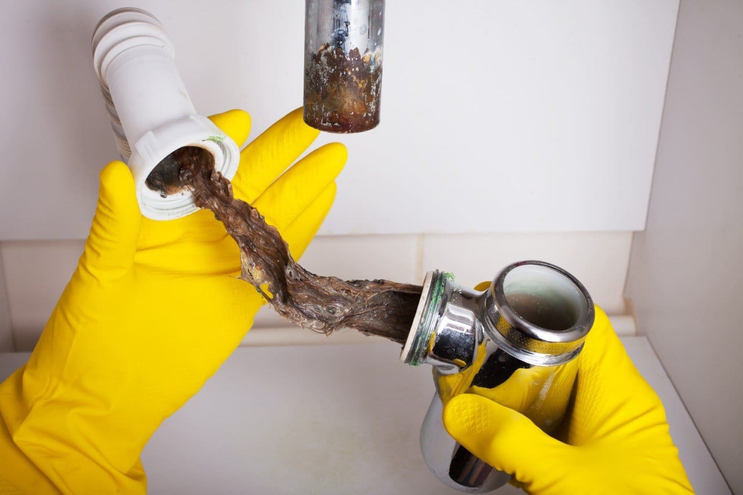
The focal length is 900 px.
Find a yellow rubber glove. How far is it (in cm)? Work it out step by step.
Position in the image: (588, 434)
Edge pixels: (447, 430), (668, 433)
Apparent span = sqrt((668 - 447)**2 + (433 - 430)**2) = 221 px
Physical span ~ 9.9 cm
Depth = focal length * physical span / apparent span = 900 * 9.9 / 221 = 40.3 cm
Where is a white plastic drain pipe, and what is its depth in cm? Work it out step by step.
Position in the image: (151, 106)
Edge pixels: (114, 11), (191, 212)
Apparent span = sqrt((191 - 114)**2 + (212 - 11)**2) = 215 px
Physical span ~ 9.3 cm
Depth = focal length * physical span / apparent span = 900 * 9.3 / 215 = 38.9 cm
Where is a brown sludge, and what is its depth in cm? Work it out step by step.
Position in the image: (288, 273)
Edge pixels: (172, 153), (402, 343)
Apparent span = sqrt((402 - 172)**2 + (343 - 153)**2) = 298 px
Physical span ~ 14.0 cm
Depth = focal length * physical span / apparent span = 900 * 14.0 / 298 = 42.3 cm
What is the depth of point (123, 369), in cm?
43.9
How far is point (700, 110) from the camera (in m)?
0.497
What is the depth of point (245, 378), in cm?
53.7
